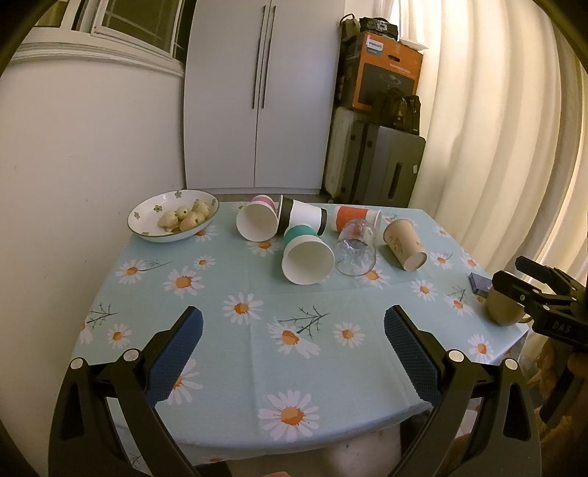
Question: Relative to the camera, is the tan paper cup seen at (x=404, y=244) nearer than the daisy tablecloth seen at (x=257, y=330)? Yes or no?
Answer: No.

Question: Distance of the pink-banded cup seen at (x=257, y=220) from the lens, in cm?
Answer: About 40.3 centimeters.

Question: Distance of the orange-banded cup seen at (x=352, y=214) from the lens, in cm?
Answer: About 43.0 centimeters.

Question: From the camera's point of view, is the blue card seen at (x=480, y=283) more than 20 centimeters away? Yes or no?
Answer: Yes.

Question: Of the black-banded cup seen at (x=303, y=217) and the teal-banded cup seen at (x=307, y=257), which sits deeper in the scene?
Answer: The black-banded cup.

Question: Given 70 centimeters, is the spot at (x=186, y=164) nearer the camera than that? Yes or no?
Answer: No.

